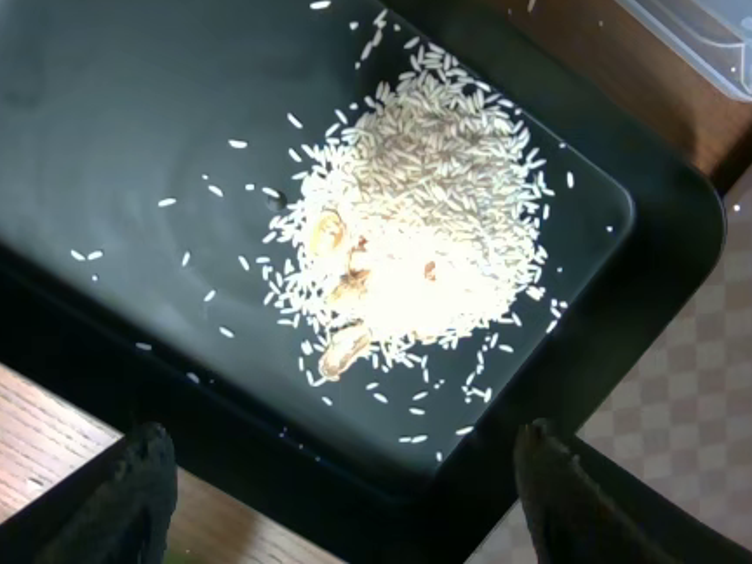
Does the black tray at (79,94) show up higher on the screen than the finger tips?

yes

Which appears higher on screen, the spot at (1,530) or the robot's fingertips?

the robot's fingertips

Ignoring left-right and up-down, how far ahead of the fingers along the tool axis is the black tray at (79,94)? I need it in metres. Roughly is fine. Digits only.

0.14

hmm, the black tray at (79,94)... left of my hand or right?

left

